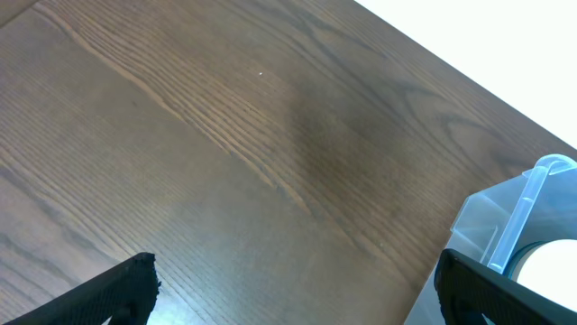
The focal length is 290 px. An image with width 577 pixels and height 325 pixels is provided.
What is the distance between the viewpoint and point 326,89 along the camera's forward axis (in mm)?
452

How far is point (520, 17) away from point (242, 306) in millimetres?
531

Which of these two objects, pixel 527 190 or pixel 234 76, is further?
pixel 234 76

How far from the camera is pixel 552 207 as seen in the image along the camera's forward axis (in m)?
0.35

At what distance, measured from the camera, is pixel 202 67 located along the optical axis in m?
0.44

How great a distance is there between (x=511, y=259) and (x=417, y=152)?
0.18m

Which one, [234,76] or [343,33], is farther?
[343,33]

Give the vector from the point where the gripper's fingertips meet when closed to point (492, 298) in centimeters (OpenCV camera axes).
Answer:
(4.7, -0.3, -2.9)

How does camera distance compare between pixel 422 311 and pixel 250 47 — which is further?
pixel 250 47

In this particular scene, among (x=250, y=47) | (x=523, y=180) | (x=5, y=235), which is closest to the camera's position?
(x=523, y=180)

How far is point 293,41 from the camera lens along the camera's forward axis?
470mm

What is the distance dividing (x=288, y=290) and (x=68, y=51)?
0.46 m

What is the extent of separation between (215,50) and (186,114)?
114 mm

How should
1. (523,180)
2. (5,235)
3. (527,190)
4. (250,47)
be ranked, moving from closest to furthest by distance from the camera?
(527,190)
(523,180)
(5,235)
(250,47)

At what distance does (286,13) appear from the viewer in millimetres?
483

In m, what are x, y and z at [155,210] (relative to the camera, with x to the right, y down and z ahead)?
(-0.173, 0.061, 0.375)

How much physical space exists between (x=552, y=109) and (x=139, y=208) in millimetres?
632

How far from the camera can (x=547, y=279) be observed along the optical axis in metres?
0.31

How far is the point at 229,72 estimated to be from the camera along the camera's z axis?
0.44 m

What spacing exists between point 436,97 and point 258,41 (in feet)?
0.99

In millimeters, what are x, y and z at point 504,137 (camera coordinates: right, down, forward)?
(345, -41, 467)

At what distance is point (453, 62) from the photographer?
1.621ft

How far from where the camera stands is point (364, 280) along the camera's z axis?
38.2cm

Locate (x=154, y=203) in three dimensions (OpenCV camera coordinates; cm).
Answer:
(-17.6, 5.2, 37.8)

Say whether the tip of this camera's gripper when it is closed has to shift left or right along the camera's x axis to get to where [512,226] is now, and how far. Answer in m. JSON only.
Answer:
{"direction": "right", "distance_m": 0.220}

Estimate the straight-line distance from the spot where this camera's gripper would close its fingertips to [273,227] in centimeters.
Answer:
29.7

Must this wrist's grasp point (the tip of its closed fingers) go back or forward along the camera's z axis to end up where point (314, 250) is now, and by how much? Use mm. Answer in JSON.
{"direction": "forward", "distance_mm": 290}
